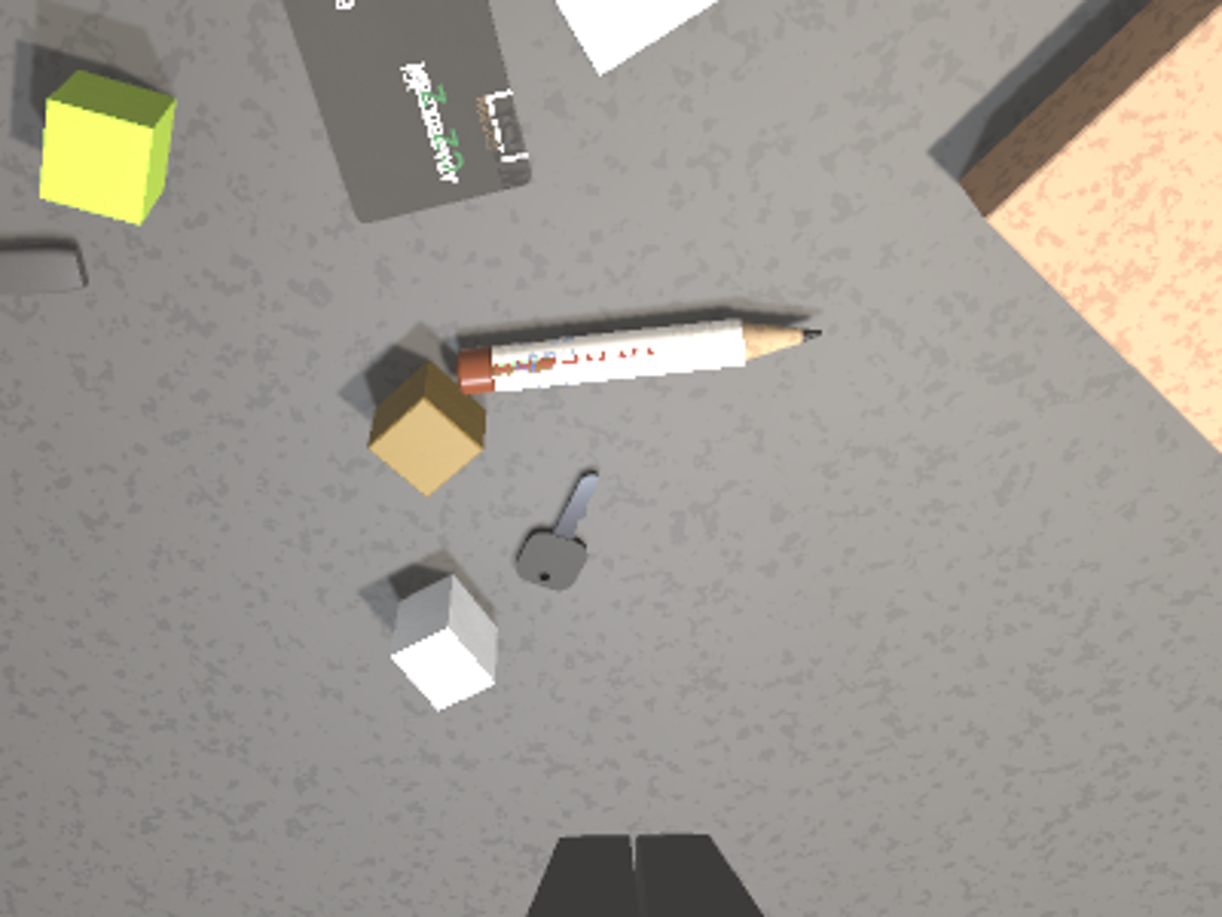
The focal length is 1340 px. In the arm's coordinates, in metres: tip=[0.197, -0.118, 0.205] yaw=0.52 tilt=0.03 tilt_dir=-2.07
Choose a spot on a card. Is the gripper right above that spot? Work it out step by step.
Card: at (398, 44)
Where the gripper would land: (575, 37)
Offset right in the image ≈ -0.049 m
Offset up in the image ≈ -0.001 m
Image right, in the arm's axes = (cos(yaw), sin(yaw)) = (cos(0.52), sin(0.52)) = (0.868, 0.497)
Image up, in the arm's axes = (-sin(yaw), cos(yaw)) = (-0.497, 0.868)
Move = offset right × image right + offset up × image up = -0.049 × (0.868, 0.497) + (-0.001) × (-0.497, 0.868) = (-0.042, -0.025) m
Target = tip + move = (0.197, -0.118) + (-0.042, -0.025) = (0.155, -0.143) m
Length of the move = √((-0.042)² + (-0.025)²) = 0.049 m
Lined up (within 0.02 m)? 0.049 ≥ 0.02, so no
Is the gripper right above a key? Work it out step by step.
Key: at (557, 542)
Where the gripper would land: (575, 37)
Offset right in the image ≈ -0.006 m
Offset up in the image ≈ -0.166 m
Image right, in the arm's axes = (cos(yaw), sin(yaw)) = (cos(0.52), sin(0.52)) = (0.868, 0.497)
Image up, in the arm's axes = (-sin(yaw), cos(yaw)) = (-0.497, 0.868)
Move = offset right × image right + offset up × image up = -0.006 × (0.868, 0.497) + (-0.166) × (-0.497, 0.868) = (0.077, -0.147) m
Target = tip + move = (0.197, -0.118) + (0.077, -0.147) = (0.274, -0.265) m
Length of the move = √(0.077² + (-0.147)²) = 0.166 m
Lined up (within 0.02 m)? 0.166 ≥ 0.02, so no
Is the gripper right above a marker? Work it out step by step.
Marker: at (621, 356)
Where the gripper would land: (575, 37)
Offset right in the image ≈ 0.014 m
Offset up in the image ≈ -0.091 m
Image right, in the arm's axes = (cos(yaw), sin(yaw)) = (cos(0.52), sin(0.52)) = (0.868, 0.497)
Image up, in the arm's axes = (-sin(yaw), cos(yaw)) = (-0.497, 0.868)
Move = offset right × image right + offset up × image up = 0.014 × (0.868, 0.497) + (-0.091) × (-0.497, 0.868) = (0.057, -0.072) m
Target = tip + move = (0.197, -0.118) + (0.057, -0.072) = (0.254, -0.190) m
Length of the move = √(0.057² + (-0.072)²) = 0.092 m
Lined up (within 0.02 m)? 0.092 ≥ 0.02, so no
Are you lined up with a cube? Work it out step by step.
Cube: at (429, 429)
Where the gripper would land: (575, 37)
Offset right in the image ≈ -0.046 m
Offset up in the image ≈ -0.108 m
Image right, in the arm's axes = (cos(yaw), sin(yaw)) = (cos(0.52), sin(0.52)) = (0.868, 0.497)
Image up, in the arm's axes = (-sin(yaw), cos(yaw)) = (-0.497, 0.868)
Move = offset right × image right + offset up × image up = -0.046 × (0.868, 0.497) + (-0.108) × (-0.497, 0.868) = (0.014, -0.117) m
Target = tip + move = (0.197, -0.118) + (0.014, -0.117) = (0.211, -0.235) m
Length of the move = √(0.014² + (-0.117)²) = 0.118 m
Lined up (within 0.02 m)? 0.118 ≥ 0.02, so no
